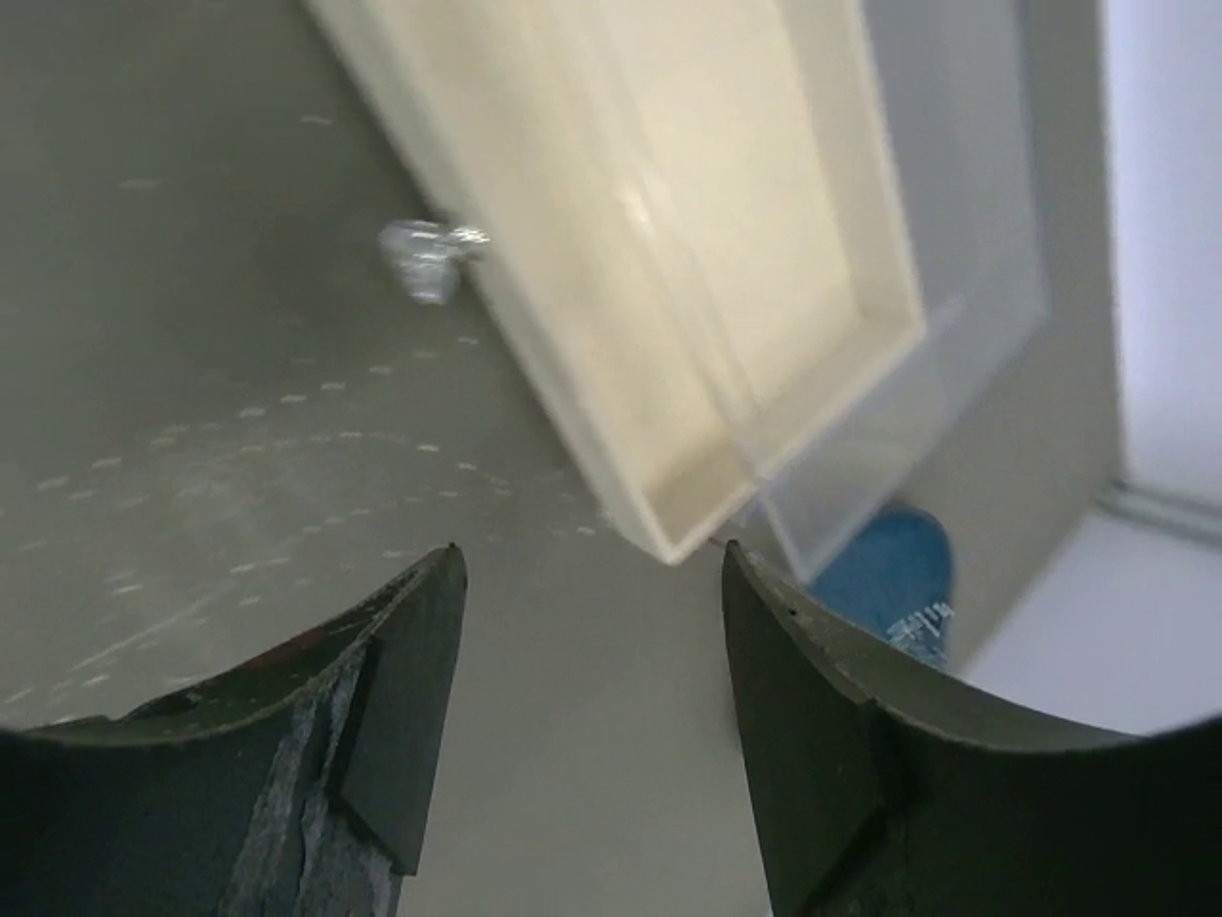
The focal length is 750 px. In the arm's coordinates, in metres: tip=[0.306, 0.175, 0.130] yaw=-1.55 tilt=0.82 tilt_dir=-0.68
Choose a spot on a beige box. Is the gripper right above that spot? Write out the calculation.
Beige box: pixel (709, 287)
Where the gripper would land: (389, 442)
Error right in the image ≈ 0.096 m
Error up in the image ≈ 0.049 m
Image right, in the arm's axes = (cos(yaw), sin(yaw)) = (cos(-1.55), sin(-1.55)) = (0.021, -1.000)
Image up, in the arm's axes = (-sin(yaw), cos(yaw)) = (1.000, 0.021)
Move = error right × image right + error up × image up = 0.096 × (0.021, -1.000) + 0.049 × (1.000, 0.021) = (0.051, -0.095) m
Target = tip + move = (0.306, 0.175) + (0.051, -0.095) = (0.357, 0.080) m
Length of the move = √(0.051² + (-0.095)²) = 0.108 m
Lined up (within 0.02 m)? 0.108 ≥ 0.02, so no
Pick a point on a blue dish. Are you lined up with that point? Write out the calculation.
Blue dish: pixel (900, 575)
Where the gripper would land: (389, 442)
Error right in the image ≈ 0.261 m
Error up in the image ≈ -0.105 m
Image right, in the arm's axes = (cos(yaw), sin(yaw)) = (cos(-1.55), sin(-1.55)) = (0.021, -1.000)
Image up, in the arm's axes = (-sin(yaw), cos(yaw)) = (1.000, 0.021)
Move = error right × image right + error up × image up = 0.261 × (0.021, -1.000) + (-0.105) × (1.000, 0.021) = (-0.100, -0.263) m
Target = tip + move = (0.306, 0.175) + (-0.100, -0.263) = (0.206, -0.088) m
Length of the move = √((-0.100)² + (-0.263)²) = 0.281 m
Lined up (within 0.02 m)? 0.281 ≥ 0.02, so no
